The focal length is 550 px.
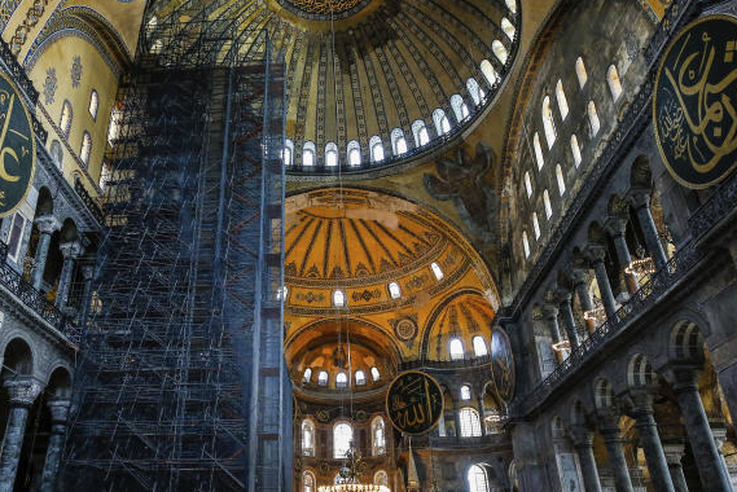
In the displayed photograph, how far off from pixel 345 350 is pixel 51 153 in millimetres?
21325

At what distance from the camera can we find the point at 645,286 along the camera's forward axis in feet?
43.7

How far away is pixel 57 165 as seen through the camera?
13563mm

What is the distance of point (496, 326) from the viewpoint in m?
22.4

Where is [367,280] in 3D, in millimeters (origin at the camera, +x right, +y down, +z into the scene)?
(-215, 1877, 29305)

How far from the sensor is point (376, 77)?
2481cm

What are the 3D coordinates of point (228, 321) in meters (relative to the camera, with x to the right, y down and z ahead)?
(-3.96, 2.14, 14.90)

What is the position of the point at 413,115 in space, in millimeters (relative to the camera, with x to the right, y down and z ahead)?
(1811, -5625, 24977)

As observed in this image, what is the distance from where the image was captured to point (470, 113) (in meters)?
22.8

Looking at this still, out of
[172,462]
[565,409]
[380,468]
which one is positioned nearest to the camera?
[172,462]

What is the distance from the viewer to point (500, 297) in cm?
2247

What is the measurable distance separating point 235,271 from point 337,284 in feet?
45.6

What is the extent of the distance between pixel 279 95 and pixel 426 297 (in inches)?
520

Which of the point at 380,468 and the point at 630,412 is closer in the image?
the point at 630,412

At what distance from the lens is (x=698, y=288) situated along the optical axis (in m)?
11.4

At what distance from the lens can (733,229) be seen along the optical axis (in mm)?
9993

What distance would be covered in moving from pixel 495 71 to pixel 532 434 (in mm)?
13311

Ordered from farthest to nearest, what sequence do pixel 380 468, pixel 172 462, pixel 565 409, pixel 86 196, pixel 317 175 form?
pixel 380 468, pixel 317 175, pixel 565 409, pixel 86 196, pixel 172 462

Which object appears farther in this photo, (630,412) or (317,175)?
(317,175)

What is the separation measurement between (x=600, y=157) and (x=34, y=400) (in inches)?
608

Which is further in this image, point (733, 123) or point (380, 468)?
point (380, 468)

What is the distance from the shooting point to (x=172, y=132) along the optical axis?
57.3 ft

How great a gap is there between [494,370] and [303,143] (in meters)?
12.9
